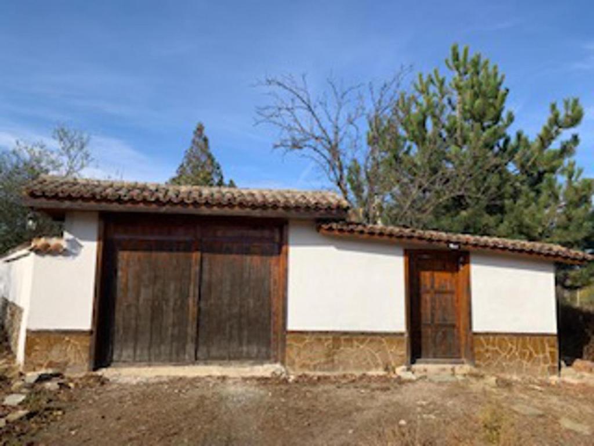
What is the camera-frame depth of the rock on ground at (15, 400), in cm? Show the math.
Opposite edges: (3, 399), (25, 399)
Physical span parallel to the image plane ≈ 27.8 cm
Apparent span = 25 − 3 = 22 px
Focal length ≈ 430 px
Depth = focal length × physical span ÷ apparent span = 430 × 27.8 ÷ 22 = 543.4 cm
